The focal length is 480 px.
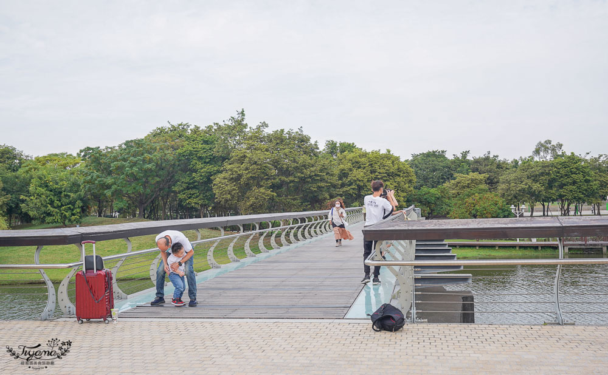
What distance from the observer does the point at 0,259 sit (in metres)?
41.5

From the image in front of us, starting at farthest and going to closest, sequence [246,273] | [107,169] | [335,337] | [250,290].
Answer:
1. [107,169]
2. [246,273]
3. [250,290]
4. [335,337]

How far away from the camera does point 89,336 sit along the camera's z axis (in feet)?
17.5

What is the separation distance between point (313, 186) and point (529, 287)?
68.7 feet

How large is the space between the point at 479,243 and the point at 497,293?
4317 centimetres

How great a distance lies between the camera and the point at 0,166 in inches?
2186

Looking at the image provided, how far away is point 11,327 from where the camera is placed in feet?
19.0

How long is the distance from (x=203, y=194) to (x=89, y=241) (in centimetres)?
4723

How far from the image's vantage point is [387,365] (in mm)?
4102

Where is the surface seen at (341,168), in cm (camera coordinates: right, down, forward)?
(429, -216, 5566)

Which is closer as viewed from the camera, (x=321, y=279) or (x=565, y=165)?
(x=321, y=279)

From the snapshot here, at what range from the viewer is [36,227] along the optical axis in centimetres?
5709

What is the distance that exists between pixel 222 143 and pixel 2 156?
3031cm

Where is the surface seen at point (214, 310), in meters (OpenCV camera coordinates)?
(-1.21, 1.66, 6.56)

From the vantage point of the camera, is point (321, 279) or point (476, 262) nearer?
point (476, 262)

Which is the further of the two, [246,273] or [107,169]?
[107,169]

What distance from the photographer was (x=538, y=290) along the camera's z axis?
2870 centimetres

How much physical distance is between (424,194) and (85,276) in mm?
62441

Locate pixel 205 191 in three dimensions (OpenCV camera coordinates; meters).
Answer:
(-10.75, 0.40, 53.06)

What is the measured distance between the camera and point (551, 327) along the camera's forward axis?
5168 millimetres

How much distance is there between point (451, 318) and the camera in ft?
33.1

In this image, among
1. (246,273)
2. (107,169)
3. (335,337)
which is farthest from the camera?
(107,169)

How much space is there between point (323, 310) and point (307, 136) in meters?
41.5
